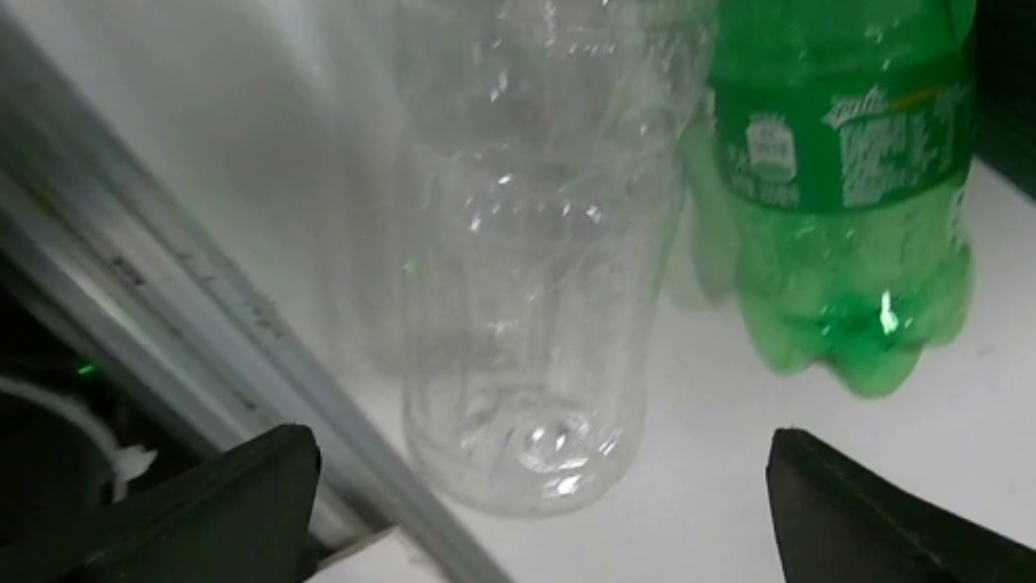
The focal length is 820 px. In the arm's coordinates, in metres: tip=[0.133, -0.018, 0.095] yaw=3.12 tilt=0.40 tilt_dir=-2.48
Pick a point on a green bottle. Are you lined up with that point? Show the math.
Green bottle: pixel (829, 150)
Going straight down, the gripper lands at: (447, 228)
Offset right in the picture ≈ 0.073 m
Offset up in the picture ≈ 0.035 m
Picture right, in the arm's axes = (cos(yaw), sin(yaw)) = (cos(3.12), sin(3.12)) = (-1.000, 0.022)
Picture up, in the arm's axes = (-sin(yaw), cos(yaw)) = (-0.022, -1.000)
Move = offset right × picture right + offset up × picture up = 0.073 × (-1.000, 0.022) + 0.035 × (-0.022, -1.000) = (-0.074, -0.033) m
New position = tip + move = (0.133, -0.018) + (-0.074, -0.033) = (0.059, -0.051) m
Distance to move = √((-0.074)² + (-0.033)²) = 0.081 m
Lined up (within 0.02 m)? 0.081 ≥ 0.02, so no
